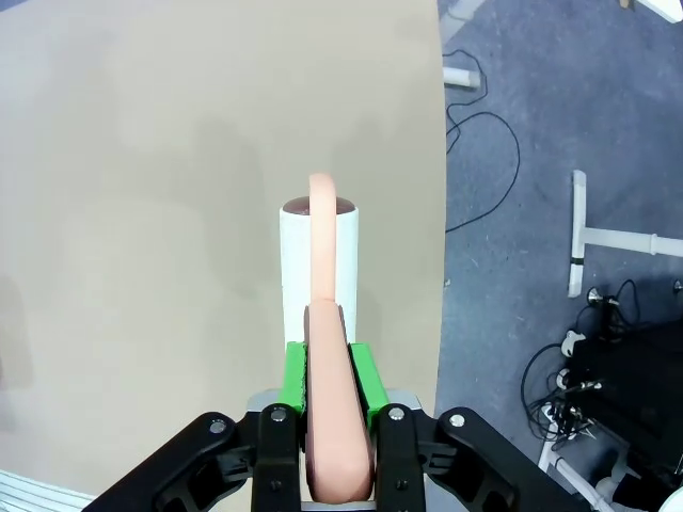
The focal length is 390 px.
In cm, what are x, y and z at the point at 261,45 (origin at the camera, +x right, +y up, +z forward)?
(-7.4, 20.0, 31.0)

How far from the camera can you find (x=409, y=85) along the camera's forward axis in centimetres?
33.3

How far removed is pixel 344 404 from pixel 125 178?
1.009ft

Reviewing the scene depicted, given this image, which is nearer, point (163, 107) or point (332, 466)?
point (332, 466)

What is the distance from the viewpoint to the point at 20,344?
1.023 ft

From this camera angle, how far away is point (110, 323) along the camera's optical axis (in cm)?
32.4

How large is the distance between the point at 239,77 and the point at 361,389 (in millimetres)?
300

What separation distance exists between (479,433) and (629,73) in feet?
6.46

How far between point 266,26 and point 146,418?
402mm

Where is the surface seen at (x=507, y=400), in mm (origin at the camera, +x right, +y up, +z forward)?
(647, -537, 1358)

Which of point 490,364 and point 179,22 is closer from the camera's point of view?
point 179,22

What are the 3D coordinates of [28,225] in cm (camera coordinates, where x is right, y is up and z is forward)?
(-32.1, 3.9, 30.0)

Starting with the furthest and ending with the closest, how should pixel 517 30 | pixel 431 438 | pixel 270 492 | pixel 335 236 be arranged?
1. pixel 517 30
2. pixel 335 236
3. pixel 431 438
4. pixel 270 492

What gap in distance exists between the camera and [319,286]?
17.1 centimetres

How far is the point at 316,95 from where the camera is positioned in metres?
0.32

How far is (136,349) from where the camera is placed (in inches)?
12.97

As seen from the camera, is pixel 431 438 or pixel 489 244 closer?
pixel 431 438

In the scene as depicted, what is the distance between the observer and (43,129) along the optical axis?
0.951 ft

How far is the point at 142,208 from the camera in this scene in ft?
1.03

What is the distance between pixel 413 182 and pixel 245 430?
11.36 inches

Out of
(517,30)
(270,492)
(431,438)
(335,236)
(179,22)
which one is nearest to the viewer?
(270,492)

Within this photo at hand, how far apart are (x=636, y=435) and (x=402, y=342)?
3.726 ft

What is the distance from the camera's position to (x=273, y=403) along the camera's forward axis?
10.3 centimetres
